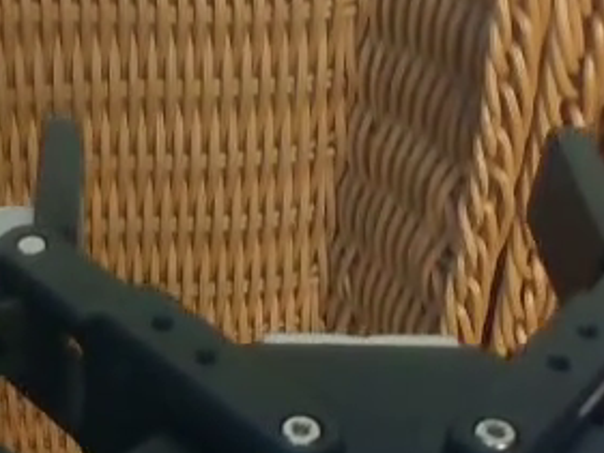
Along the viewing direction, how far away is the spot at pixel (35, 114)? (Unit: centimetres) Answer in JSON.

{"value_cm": 38.3}

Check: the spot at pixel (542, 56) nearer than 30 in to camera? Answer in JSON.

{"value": true}

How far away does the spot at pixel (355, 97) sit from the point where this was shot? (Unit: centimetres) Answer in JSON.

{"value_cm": 39.8}

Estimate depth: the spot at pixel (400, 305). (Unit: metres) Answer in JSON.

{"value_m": 0.408}

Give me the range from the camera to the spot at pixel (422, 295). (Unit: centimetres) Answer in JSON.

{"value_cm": 39.5}

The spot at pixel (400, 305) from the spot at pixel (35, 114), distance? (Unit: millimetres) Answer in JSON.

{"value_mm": 126}

